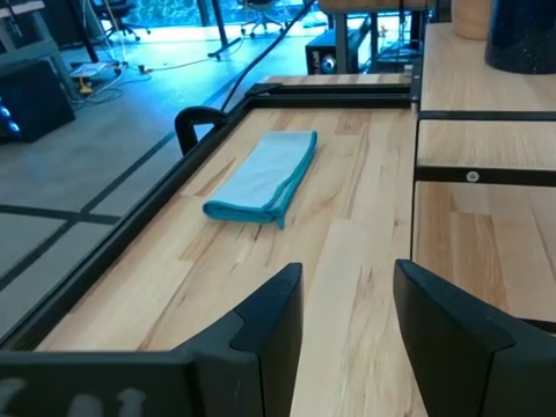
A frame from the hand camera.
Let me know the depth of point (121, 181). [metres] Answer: about 2.32 meters
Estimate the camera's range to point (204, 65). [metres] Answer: about 4.11 meters
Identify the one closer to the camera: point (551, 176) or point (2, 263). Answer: point (551, 176)
